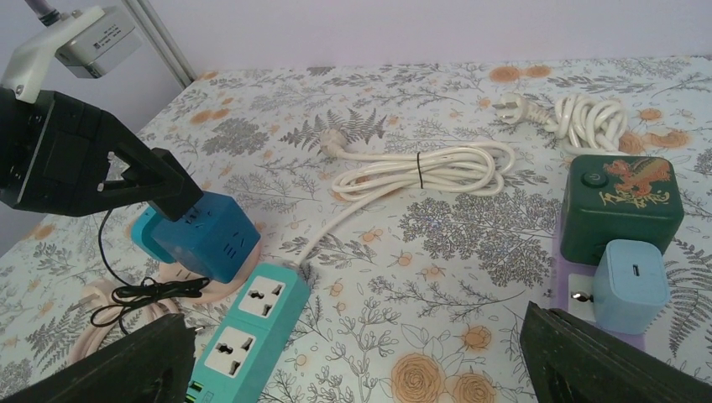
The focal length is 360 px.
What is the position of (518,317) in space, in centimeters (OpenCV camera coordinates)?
(12.3, 8.7, 27.5)

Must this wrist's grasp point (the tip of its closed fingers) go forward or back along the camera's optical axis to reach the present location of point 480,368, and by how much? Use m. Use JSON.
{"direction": "forward", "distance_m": 0.164}

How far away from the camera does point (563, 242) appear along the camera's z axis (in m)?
0.251

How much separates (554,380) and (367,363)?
0.215 metres

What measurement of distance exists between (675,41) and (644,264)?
14.17 inches

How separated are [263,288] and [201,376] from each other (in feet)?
0.267

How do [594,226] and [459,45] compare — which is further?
[459,45]

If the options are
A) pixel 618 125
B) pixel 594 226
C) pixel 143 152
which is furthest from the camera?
pixel 618 125

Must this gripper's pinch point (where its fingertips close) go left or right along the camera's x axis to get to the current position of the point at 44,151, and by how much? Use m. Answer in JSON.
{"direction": "left", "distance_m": 0.169}

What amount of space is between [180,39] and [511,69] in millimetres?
630

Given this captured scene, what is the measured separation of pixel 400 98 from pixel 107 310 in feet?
1.447

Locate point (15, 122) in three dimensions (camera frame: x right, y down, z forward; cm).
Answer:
(-18.5, -4.4, 19.3)

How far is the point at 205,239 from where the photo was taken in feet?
0.981

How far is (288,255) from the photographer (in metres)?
0.375

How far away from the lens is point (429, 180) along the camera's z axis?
36.4 cm

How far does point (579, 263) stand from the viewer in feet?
0.832

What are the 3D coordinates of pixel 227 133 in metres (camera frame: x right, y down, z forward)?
(-0.205, -0.112, 0.568)

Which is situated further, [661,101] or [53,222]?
[53,222]

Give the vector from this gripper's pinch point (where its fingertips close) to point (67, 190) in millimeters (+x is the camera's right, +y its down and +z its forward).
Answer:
(-169, -42, 110)

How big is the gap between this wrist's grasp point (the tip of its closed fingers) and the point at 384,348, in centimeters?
20.9

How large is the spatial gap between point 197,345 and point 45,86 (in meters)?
0.532

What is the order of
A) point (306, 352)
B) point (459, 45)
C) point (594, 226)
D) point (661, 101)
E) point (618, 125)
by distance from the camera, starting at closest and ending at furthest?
point (594, 226) < point (306, 352) < point (618, 125) < point (661, 101) < point (459, 45)

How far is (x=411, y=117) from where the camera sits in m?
0.474

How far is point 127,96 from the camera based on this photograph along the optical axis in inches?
26.97

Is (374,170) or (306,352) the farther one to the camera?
(374,170)

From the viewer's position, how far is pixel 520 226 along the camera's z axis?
32.7cm

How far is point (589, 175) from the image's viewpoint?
0.759 ft
